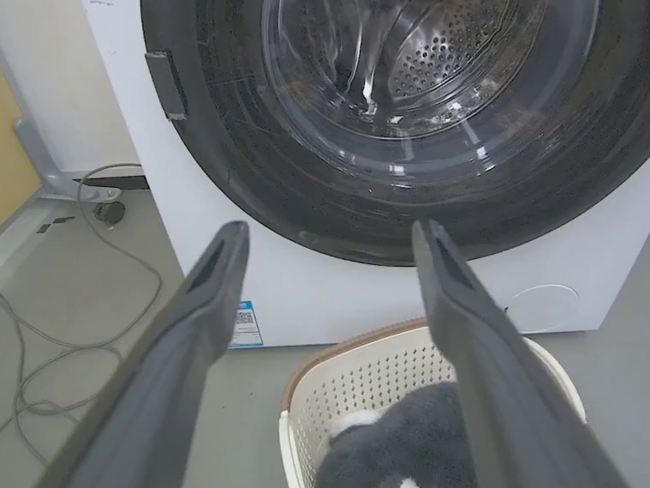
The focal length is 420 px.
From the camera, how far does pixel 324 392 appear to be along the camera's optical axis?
1.756 feet

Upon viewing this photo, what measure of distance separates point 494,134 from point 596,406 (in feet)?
1.386

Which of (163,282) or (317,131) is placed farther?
(163,282)

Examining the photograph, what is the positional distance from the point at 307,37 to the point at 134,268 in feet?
2.208

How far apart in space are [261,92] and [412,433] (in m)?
0.392

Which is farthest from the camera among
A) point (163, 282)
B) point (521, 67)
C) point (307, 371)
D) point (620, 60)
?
point (163, 282)

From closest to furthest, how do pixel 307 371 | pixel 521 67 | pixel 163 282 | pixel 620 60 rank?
pixel 620 60, pixel 521 67, pixel 307 371, pixel 163 282

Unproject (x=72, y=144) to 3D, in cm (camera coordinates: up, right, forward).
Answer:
(24.5, -62.5, 102.4)

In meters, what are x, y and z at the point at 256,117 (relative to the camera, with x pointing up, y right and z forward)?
(0.125, -0.069, 0.410)

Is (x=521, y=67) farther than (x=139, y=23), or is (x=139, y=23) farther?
(x=521, y=67)

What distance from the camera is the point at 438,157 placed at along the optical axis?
0.467m

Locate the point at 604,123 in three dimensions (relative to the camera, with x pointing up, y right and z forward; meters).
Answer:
(0.115, 0.266, 0.379)

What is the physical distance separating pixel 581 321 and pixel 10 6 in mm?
1206

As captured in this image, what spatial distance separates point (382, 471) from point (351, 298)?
0.214 metres

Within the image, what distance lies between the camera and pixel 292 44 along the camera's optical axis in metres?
0.395

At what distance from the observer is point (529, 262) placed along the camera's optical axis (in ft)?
1.784

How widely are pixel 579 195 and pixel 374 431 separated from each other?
1.124 feet

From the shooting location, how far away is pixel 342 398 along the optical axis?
0.556m

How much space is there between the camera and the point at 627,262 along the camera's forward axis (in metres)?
0.542

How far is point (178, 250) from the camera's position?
541mm

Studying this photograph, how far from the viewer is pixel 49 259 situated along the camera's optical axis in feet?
3.104

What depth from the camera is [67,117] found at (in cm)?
97.5
